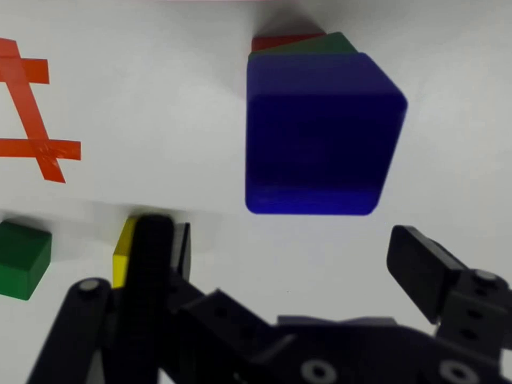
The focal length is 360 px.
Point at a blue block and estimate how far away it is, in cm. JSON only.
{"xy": [327, 104], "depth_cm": 11.5}
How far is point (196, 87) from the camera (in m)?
0.27
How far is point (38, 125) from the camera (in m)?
0.29
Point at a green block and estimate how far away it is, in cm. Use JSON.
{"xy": [12, 256], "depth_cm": 33.8}
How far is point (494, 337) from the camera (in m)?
0.09
